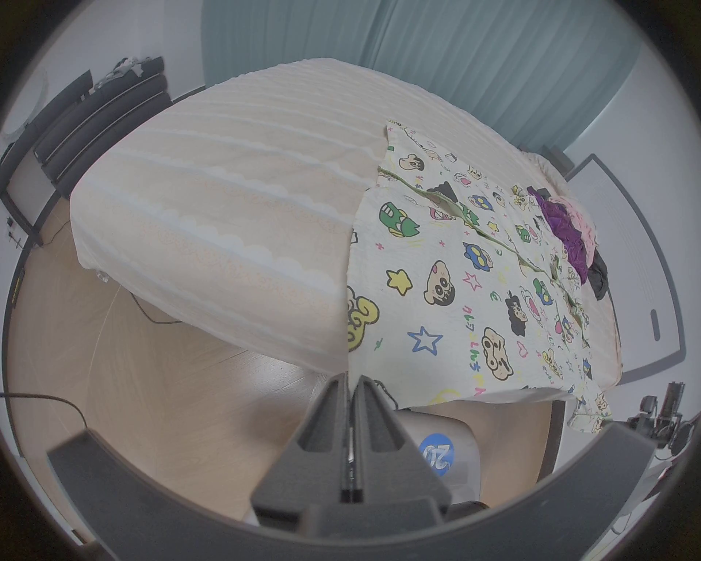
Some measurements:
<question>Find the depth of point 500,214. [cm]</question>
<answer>27.7 centimetres</answer>
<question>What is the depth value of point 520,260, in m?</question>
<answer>0.235 metres</answer>
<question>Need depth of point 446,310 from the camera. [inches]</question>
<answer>5.9 inches</answer>
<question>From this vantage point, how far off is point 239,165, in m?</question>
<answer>0.193 metres</answer>
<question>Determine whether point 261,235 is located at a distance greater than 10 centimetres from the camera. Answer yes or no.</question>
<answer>yes</answer>
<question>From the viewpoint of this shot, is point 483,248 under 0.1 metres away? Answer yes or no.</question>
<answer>no</answer>
